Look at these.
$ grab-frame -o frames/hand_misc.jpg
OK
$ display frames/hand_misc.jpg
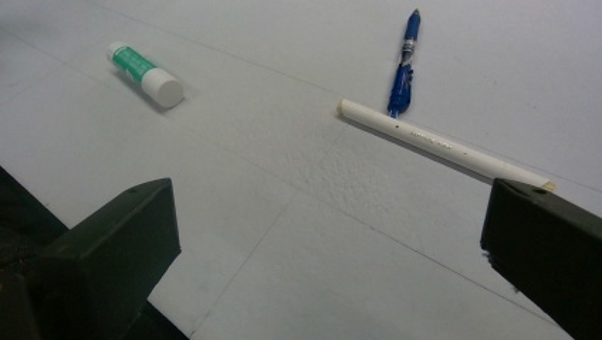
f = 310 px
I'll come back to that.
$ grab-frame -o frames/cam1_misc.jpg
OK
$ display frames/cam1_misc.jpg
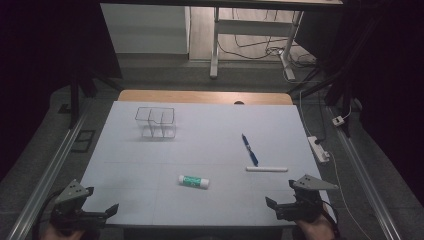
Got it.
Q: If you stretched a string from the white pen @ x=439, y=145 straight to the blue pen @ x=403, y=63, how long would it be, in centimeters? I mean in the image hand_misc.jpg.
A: 8.8 cm.
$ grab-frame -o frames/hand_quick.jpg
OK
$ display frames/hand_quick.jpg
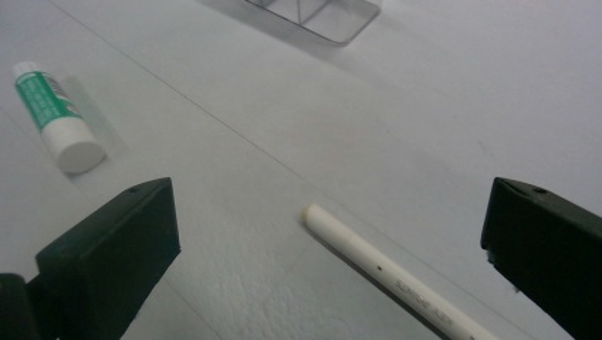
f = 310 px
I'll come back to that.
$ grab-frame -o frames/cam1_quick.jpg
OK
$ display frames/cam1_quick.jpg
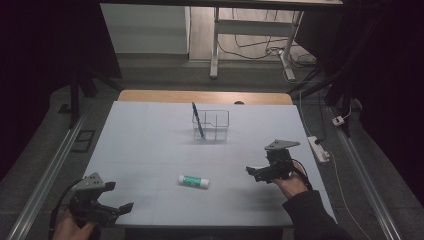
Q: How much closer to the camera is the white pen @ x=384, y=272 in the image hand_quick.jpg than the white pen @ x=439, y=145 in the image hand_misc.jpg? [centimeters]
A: 5.9 cm.
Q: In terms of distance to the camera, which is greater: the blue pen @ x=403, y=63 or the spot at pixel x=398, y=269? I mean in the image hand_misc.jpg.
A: The blue pen @ x=403, y=63.
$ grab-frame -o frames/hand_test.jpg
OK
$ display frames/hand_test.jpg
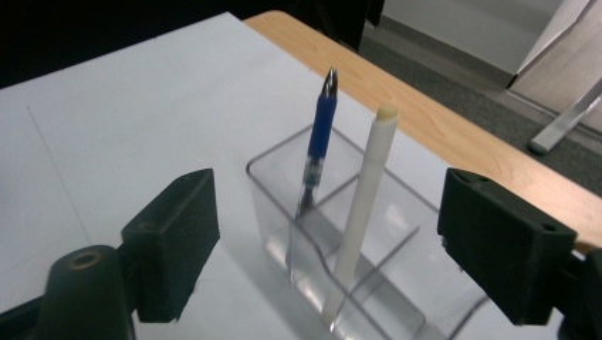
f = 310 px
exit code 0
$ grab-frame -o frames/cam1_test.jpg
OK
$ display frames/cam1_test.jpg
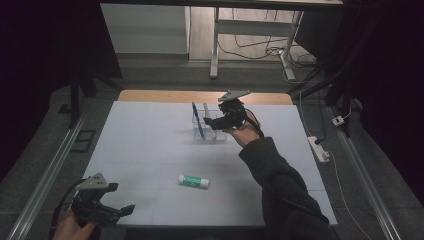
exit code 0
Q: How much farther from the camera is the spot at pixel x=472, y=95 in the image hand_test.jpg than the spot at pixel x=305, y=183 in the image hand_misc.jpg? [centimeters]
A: 118.8 cm.
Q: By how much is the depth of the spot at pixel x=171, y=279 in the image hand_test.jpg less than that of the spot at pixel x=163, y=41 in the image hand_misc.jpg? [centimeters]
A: 26.4 cm.
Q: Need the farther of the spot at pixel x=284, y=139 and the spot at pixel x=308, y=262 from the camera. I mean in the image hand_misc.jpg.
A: The spot at pixel x=284, y=139.
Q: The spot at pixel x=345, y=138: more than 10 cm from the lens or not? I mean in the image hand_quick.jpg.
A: Yep.
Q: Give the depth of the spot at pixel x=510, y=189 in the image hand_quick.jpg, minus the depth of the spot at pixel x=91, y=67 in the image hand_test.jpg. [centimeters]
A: -31.5 cm.
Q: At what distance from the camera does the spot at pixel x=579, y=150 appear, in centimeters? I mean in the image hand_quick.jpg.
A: 18.8 cm.
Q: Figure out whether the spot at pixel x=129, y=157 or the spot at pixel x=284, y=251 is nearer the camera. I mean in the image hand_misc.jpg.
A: The spot at pixel x=284, y=251.
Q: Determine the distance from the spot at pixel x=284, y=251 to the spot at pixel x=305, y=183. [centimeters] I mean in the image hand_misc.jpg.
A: 5.0 cm.
